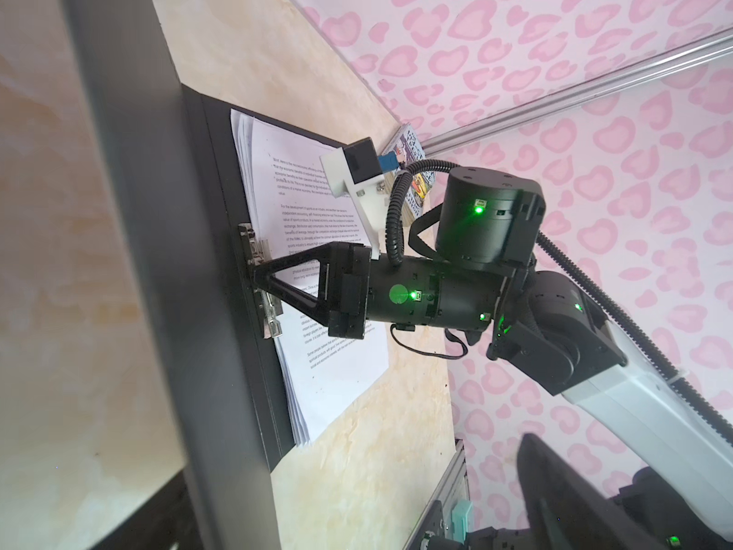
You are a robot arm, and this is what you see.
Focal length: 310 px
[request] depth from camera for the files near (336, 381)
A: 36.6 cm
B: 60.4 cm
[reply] A
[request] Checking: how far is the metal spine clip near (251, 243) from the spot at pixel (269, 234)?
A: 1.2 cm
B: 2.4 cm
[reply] B
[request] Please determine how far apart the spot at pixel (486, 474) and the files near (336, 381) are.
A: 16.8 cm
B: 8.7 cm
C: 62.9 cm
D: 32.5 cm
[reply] C
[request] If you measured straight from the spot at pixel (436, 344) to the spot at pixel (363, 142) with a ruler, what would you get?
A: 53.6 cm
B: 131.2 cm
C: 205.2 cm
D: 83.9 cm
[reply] A
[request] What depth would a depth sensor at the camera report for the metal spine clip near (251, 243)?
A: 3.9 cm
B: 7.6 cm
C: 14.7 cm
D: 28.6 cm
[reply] D
